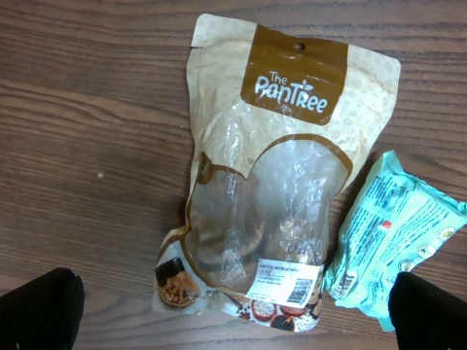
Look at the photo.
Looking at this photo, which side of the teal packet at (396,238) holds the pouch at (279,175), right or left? Left
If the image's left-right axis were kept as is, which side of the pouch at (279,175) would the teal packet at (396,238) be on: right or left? Right
